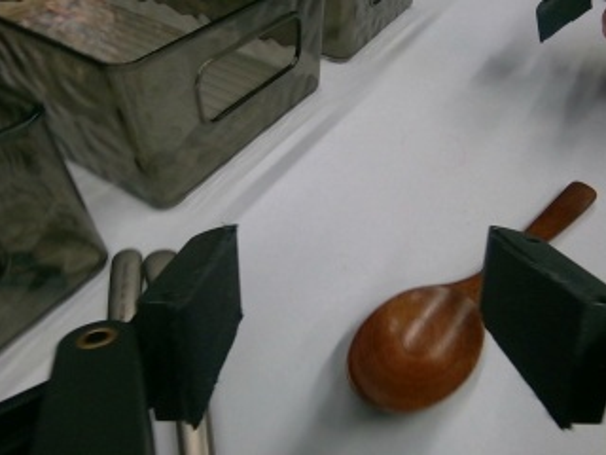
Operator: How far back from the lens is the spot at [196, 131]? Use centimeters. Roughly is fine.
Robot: 20
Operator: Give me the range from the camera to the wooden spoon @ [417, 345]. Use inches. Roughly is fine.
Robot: 6
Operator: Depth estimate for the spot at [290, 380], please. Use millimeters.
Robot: 157
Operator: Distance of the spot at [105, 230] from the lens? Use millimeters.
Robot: 201
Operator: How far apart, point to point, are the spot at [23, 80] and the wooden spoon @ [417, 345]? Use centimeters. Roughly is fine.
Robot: 21
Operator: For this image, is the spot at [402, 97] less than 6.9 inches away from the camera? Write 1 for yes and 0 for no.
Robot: 0
